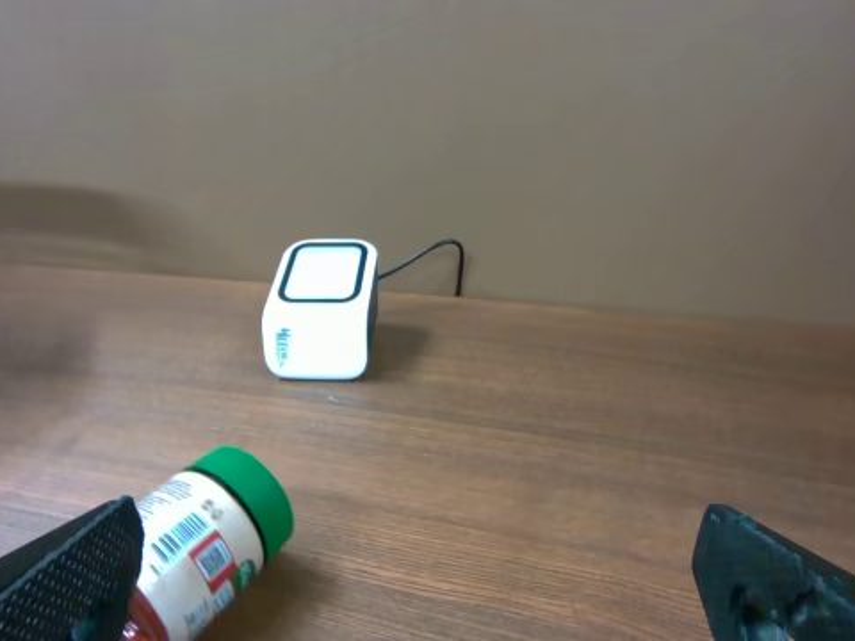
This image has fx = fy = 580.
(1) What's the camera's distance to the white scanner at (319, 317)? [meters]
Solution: Somewhere near 0.476 m.
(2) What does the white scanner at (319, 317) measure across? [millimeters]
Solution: roughly 94 mm
